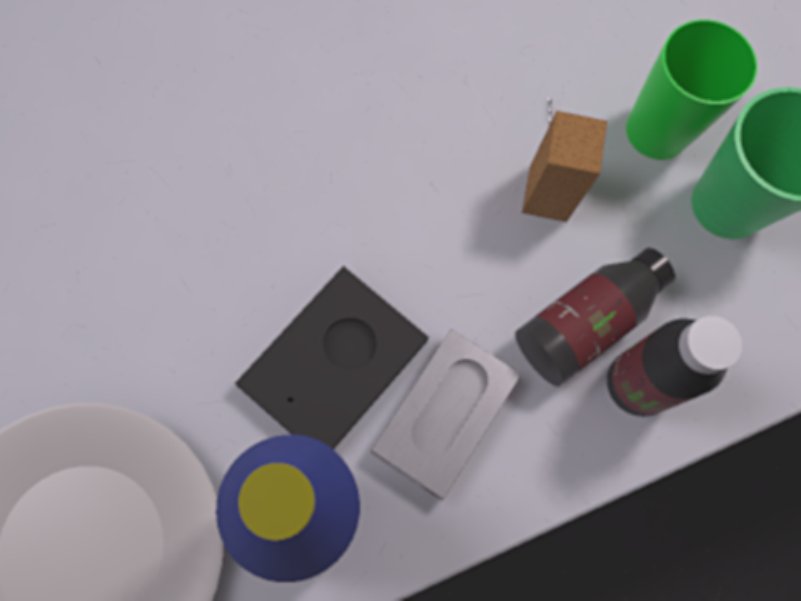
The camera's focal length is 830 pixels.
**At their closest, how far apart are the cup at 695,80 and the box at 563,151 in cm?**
4.6 centimeters

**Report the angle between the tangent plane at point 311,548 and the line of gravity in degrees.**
26°

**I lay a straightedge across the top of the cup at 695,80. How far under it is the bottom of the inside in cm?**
8.8 centimeters

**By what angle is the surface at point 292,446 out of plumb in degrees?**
26°

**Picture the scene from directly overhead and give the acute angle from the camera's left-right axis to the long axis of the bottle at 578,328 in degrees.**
37°

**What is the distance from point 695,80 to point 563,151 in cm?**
14.7 centimeters

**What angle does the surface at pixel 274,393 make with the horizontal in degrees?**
0°

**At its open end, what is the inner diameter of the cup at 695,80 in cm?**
5.9 centimeters

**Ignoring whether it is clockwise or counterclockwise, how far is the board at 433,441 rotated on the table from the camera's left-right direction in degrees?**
57°

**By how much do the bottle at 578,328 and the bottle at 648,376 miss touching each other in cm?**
0.8 centimeters

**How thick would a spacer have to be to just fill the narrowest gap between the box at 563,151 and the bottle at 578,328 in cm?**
4.4 centimeters

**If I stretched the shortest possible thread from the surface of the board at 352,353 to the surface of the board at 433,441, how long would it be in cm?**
0.9 centimeters

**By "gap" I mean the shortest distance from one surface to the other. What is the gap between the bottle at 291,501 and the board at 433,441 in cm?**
2.4 centimeters

